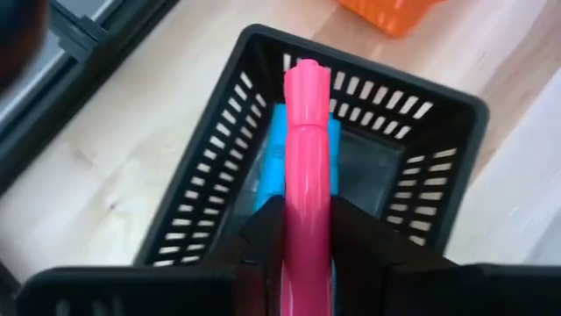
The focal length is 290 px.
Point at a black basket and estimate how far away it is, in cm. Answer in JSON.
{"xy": [414, 122], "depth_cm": 14.3}
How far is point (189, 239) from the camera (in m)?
0.145
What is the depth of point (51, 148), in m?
0.189
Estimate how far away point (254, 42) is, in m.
0.137
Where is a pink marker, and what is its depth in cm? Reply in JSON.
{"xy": [307, 269], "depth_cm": 9.0}
